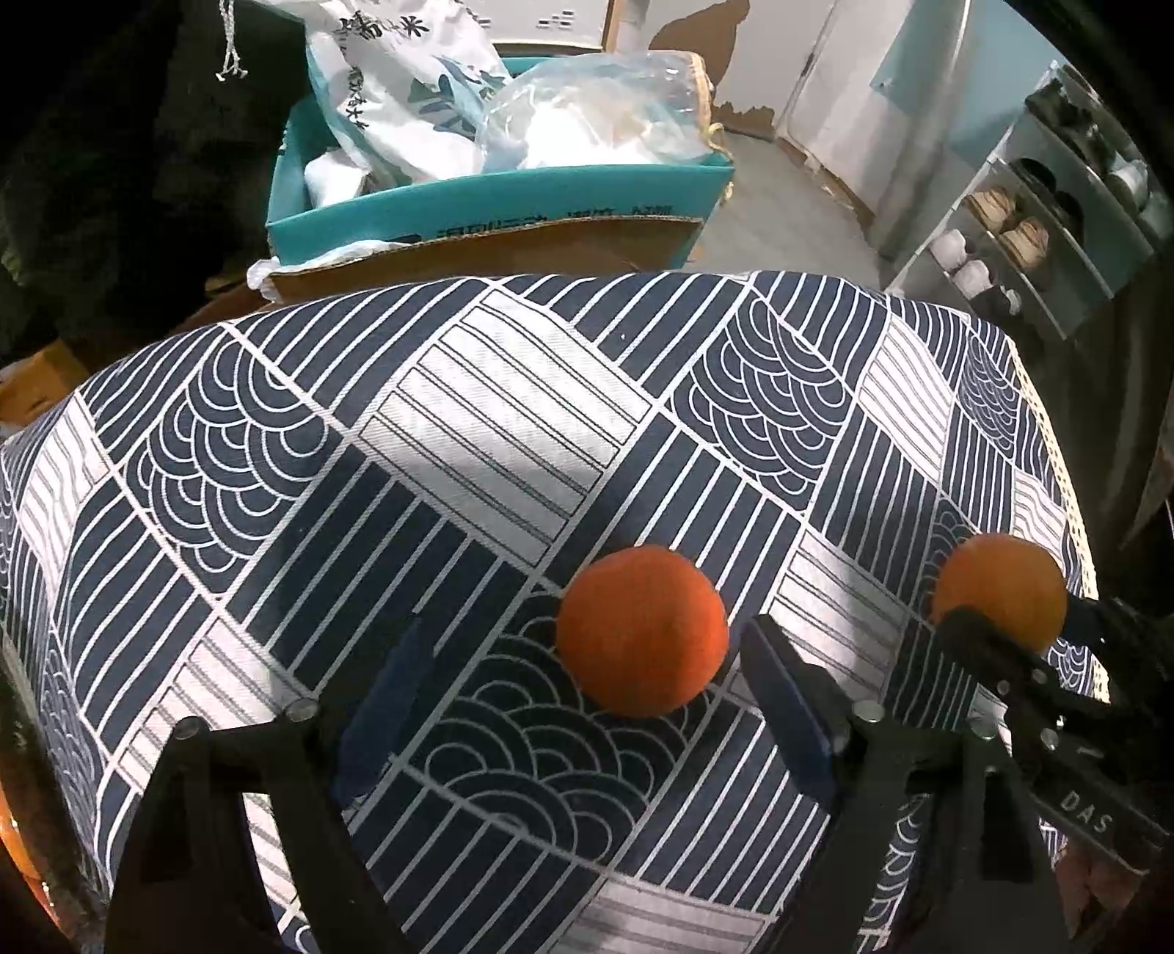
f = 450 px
> As seen in the photo, which lies farther from the camera: the smaller orange @ column 642, row 634 or the teal box @ column 523, row 197?
teal box
> How wide does the smaller orange @ column 642, row 634 measure in centimetres? Leave out the unit.
4.1
> How much is the distance from the teal box @ column 523, row 197 to the smaller orange @ column 642, row 634 in centimetres? Leave out the unit.
27.6
